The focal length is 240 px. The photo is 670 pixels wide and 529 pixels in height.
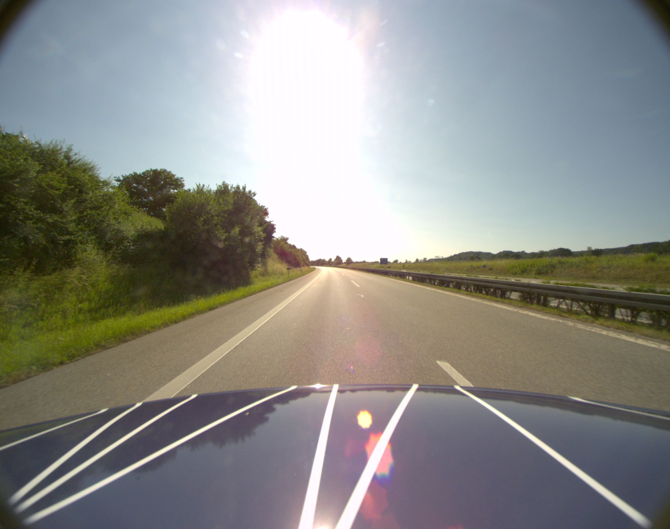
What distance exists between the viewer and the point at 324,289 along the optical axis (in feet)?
51.4

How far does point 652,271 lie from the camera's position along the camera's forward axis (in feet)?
58.8

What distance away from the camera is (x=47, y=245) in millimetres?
8378

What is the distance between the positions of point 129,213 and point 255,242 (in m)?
10.3

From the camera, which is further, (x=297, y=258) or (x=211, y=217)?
(x=297, y=258)

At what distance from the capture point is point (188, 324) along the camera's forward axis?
710 centimetres

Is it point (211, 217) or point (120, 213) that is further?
point (211, 217)

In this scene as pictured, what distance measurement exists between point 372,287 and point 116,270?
13468 millimetres

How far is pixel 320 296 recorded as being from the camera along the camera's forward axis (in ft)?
39.9

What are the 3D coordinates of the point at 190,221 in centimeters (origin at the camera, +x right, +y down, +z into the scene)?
(-1018, -319, 1641)

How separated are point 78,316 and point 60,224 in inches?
150

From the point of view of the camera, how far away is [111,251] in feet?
39.8

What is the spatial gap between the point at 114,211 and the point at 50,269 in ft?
15.5

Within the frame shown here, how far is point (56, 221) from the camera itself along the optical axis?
8.51 m

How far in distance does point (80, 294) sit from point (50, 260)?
1.45m

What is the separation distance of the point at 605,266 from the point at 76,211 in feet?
124

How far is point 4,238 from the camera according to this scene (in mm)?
7382

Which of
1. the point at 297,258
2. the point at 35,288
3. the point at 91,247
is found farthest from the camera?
the point at 297,258

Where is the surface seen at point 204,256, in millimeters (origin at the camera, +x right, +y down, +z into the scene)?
(-9126, -755, 16284)

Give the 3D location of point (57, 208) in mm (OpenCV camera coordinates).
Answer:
(-10679, -2238, 9011)

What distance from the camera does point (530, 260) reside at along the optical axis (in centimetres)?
3051

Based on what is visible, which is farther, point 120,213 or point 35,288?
point 120,213

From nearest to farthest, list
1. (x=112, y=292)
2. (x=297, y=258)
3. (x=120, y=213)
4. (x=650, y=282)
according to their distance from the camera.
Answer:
(x=112, y=292), (x=120, y=213), (x=650, y=282), (x=297, y=258)
